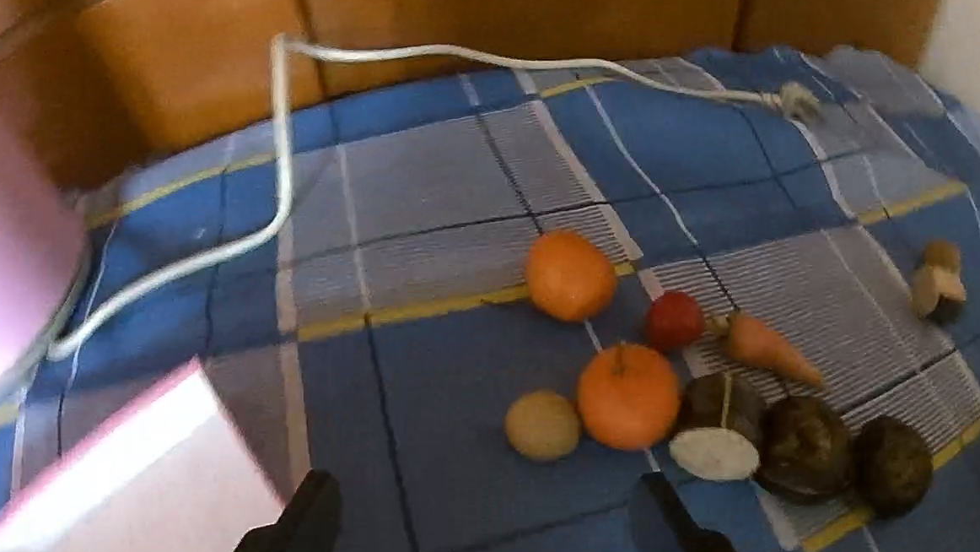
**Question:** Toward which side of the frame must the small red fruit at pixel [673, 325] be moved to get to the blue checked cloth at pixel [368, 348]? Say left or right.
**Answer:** left

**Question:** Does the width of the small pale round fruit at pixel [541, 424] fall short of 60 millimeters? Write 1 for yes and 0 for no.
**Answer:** 1

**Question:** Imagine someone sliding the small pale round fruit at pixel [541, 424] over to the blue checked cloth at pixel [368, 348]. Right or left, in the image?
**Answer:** left

